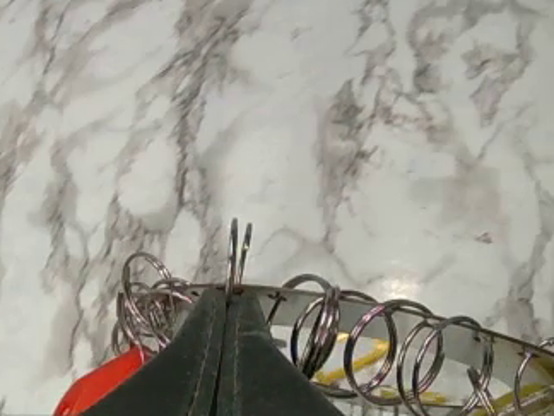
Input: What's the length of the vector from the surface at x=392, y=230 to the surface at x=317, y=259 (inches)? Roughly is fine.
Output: 2 inches
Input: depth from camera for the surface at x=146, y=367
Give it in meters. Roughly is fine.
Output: 0.10 meters
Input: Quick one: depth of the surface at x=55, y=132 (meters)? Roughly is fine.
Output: 0.51 meters
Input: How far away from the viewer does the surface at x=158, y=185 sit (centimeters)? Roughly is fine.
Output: 46 centimeters
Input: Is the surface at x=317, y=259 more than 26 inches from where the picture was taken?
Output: no
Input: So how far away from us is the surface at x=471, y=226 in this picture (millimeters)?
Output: 387 millimeters
